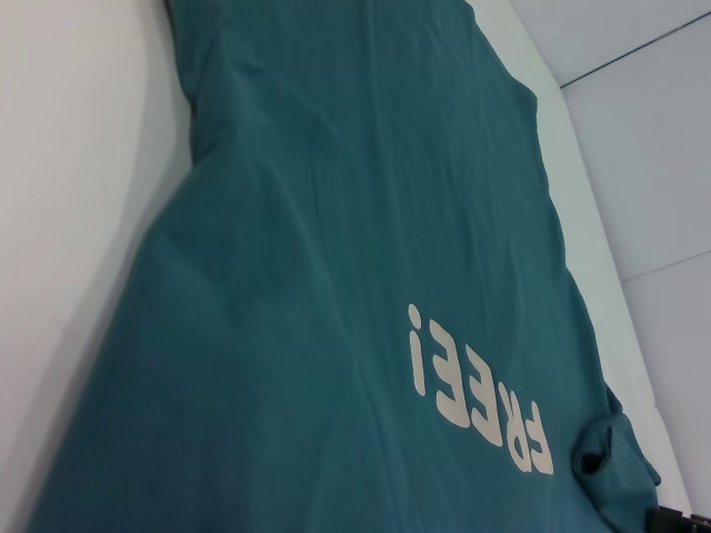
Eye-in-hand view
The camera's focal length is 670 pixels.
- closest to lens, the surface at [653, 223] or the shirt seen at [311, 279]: The shirt seen at [311, 279].
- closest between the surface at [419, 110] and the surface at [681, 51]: The surface at [419, 110].
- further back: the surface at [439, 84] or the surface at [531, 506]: The surface at [439, 84].
